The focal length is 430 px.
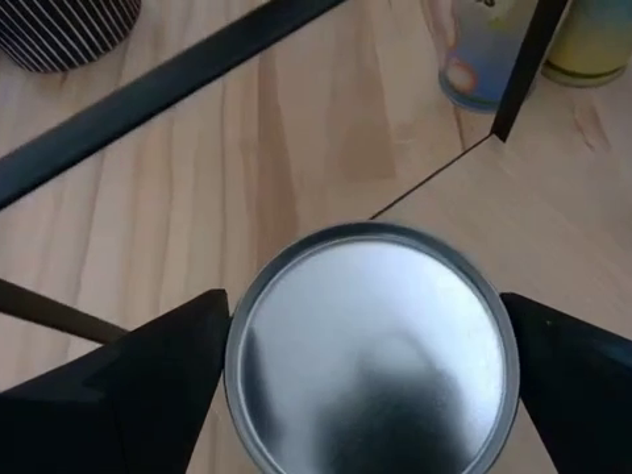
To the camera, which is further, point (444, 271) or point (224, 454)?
point (224, 454)

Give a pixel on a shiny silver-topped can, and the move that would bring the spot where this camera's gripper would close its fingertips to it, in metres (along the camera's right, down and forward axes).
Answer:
[370,349], offset (-0.002, 0.005, -0.015)

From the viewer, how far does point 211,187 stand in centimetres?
29.4

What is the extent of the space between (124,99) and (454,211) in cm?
16.8

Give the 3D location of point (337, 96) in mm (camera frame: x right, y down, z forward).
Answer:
(16, -102, 312)

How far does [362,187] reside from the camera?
279 millimetres

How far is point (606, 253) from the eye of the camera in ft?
0.64

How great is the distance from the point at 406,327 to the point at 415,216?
130 mm

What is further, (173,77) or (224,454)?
(224,454)

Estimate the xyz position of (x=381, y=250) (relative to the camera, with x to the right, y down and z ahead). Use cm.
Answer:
(1.5, 0.3, 10.0)

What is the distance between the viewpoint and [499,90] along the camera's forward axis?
0.27m

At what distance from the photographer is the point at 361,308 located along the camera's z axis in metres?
0.10

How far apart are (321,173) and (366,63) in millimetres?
100

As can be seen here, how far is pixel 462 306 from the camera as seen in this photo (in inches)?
3.70

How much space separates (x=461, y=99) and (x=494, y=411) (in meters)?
0.25

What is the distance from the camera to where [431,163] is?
0.28m

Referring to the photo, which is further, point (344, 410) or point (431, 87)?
point (431, 87)

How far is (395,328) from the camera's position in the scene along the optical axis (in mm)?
95
